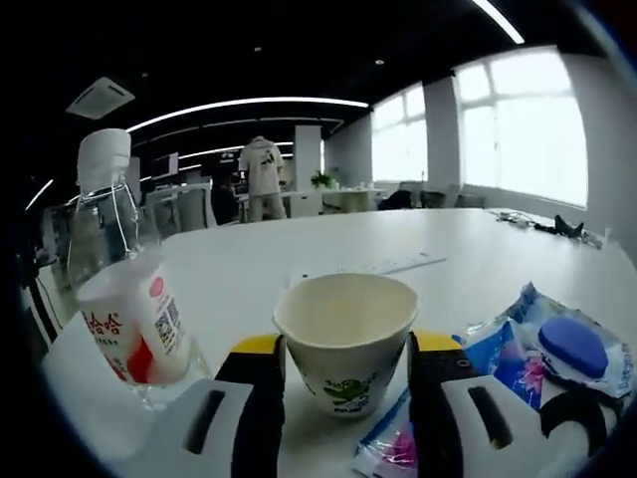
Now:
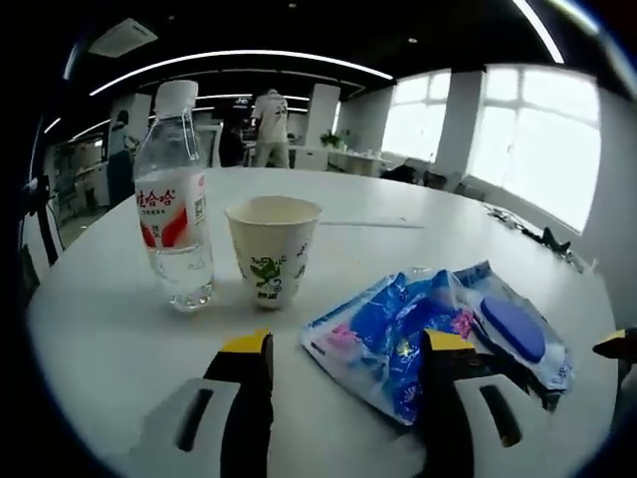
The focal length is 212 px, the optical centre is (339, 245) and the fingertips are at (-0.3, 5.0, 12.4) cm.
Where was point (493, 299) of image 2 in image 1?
[549, 325]
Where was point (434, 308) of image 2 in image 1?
[505, 369]
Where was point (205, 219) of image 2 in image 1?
[180, 335]
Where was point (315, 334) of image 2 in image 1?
[373, 457]
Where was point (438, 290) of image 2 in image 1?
[505, 346]
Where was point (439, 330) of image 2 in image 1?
[513, 394]
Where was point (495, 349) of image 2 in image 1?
[568, 385]
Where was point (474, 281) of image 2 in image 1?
[526, 311]
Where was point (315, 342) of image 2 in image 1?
[376, 470]
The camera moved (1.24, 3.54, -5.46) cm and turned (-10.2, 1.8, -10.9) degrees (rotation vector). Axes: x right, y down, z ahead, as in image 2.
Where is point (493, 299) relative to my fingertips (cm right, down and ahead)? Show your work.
Match in image 1: (549, 325)
Lens distortion: too large to triangulate
Depth: about 20.5 cm
Right of the camera: about 19.1 cm
Down from the camera: about 6.6 cm
From the fingertips = (right, down, depth) - fingertips = (19.1, 6.6, 20.5) - (-0.3, 5.0, 12.4) = (19.4, 1.6, 8.1) cm
Between the fingers? no
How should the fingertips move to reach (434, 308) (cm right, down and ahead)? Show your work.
Match in image 1: (505, 369)
Lens distortion: too large to triangulate
Depth: about 16.6 cm
Right of the camera: about 8.3 cm
Down from the camera: about 5.4 cm
From the fingertips = (right, down, depth) - fingertips = (8.3, 5.4, 16.6) - (-0.3, 5.0, 12.4) = (8.6, 0.4, 4.2) cm
Between the fingers? no
